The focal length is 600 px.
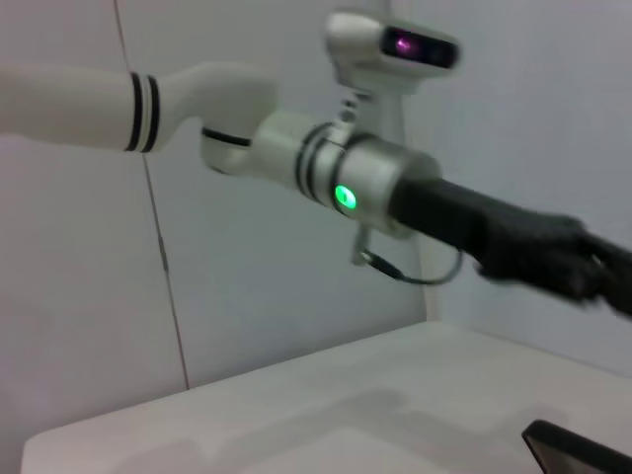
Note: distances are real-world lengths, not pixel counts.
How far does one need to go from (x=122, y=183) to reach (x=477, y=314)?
0.482m

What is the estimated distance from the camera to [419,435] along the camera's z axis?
1.711 feet

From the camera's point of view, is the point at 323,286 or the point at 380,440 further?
the point at 323,286

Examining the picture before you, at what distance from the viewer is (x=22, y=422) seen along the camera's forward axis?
0.720 metres

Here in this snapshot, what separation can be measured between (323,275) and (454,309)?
19.0 cm

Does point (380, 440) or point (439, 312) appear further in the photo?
point (439, 312)

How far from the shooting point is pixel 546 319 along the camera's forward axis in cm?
68.3

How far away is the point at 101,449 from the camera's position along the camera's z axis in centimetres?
60.6

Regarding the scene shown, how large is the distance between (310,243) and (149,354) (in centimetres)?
25.9

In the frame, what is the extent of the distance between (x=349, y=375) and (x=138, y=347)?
276 millimetres

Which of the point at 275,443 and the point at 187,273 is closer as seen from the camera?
the point at 275,443

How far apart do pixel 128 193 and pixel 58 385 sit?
0.248 meters

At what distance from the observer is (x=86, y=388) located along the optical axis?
0.745 meters

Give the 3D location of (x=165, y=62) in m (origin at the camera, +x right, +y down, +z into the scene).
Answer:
(-0.190, -0.213, 0.729)

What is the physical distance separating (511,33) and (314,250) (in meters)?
0.374

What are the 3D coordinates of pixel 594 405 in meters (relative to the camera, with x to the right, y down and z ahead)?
(0.245, 0.150, 0.543)

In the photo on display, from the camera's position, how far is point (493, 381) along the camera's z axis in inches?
23.94

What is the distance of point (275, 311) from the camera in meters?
0.833

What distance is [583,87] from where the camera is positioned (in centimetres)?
60.2

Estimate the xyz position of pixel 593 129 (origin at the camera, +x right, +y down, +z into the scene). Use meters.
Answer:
(0.269, -0.108, 0.598)

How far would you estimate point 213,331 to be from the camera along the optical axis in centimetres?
80.1
